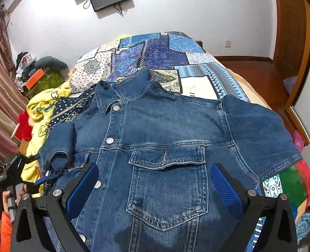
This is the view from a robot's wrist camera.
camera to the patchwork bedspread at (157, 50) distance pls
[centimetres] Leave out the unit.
54.6

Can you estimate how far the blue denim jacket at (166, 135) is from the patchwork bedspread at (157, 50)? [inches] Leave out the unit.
18.6

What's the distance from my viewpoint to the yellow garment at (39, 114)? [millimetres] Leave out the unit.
467

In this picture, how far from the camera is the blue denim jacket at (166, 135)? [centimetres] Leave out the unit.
25.4

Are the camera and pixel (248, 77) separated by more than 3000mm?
nope

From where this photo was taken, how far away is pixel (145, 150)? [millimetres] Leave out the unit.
238

